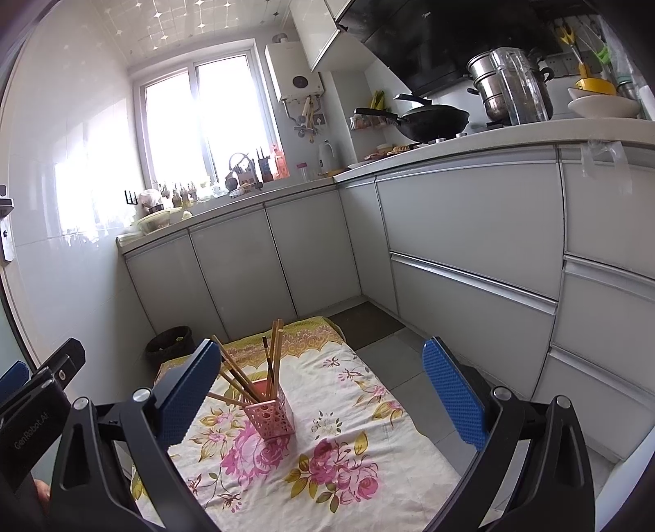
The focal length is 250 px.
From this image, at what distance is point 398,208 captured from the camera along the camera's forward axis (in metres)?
0.87

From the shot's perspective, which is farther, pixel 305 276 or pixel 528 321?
pixel 305 276

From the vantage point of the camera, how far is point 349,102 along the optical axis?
4.690 ft

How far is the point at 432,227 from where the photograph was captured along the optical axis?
28.72 inches

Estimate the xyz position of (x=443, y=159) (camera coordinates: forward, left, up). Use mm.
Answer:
(579, -325, 301)

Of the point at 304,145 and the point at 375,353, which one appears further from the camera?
the point at 304,145

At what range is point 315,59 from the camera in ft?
3.90

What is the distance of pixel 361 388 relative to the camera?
0.49 m

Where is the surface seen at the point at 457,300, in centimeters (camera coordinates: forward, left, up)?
(71.3, -42.6, -9.3)

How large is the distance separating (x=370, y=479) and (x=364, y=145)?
1.69 metres

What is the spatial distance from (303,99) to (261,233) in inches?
45.08

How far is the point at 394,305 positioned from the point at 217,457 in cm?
97.8

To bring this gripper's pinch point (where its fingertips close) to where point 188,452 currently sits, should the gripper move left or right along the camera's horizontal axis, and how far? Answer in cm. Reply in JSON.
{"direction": "left", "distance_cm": 28.4}

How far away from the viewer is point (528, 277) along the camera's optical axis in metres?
0.44

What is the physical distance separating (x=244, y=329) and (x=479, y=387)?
134.8cm

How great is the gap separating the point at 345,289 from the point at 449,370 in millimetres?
1372

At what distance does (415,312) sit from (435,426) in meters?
0.48

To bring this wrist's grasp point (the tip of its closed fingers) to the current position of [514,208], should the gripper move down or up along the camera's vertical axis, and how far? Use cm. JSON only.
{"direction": "up", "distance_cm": 17.5}

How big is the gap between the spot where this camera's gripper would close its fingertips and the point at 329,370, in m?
0.49

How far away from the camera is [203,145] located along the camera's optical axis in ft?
5.22

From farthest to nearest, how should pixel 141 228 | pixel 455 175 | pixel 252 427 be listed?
pixel 141 228
pixel 455 175
pixel 252 427

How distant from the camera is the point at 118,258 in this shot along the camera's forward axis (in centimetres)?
95.6

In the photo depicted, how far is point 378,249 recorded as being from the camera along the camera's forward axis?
44.11 inches

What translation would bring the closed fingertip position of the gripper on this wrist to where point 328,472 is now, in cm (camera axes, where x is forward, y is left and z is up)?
(18.4, -0.8, -29.0)

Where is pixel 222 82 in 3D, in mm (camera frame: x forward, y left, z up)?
(1510, 816, 1535)

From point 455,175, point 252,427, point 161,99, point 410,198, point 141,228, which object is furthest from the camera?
point 161,99

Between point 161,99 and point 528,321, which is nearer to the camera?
point 528,321
